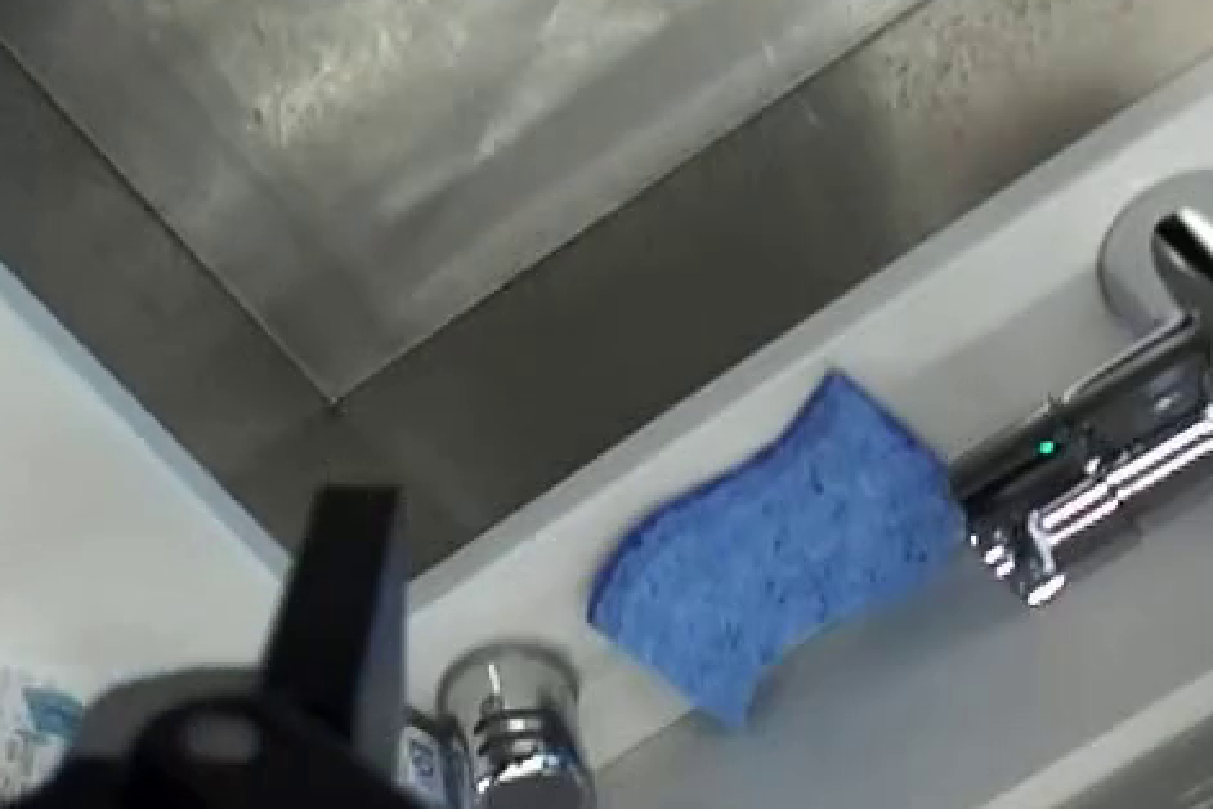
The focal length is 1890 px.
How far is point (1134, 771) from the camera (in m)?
0.52
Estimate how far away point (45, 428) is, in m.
0.54
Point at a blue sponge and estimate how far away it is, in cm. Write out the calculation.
Pixel: (815, 532)
Edge pixels: (642, 661), (922, 443)
Span in the image = √((922 - 642)² + (661 - 443)²) = 355 px
True span ≈ 10.8 cm
Depth = focal length × true span / span in the image = 1890 × 10.8 / 355 = 57.5 cm
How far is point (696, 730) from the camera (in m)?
0.61
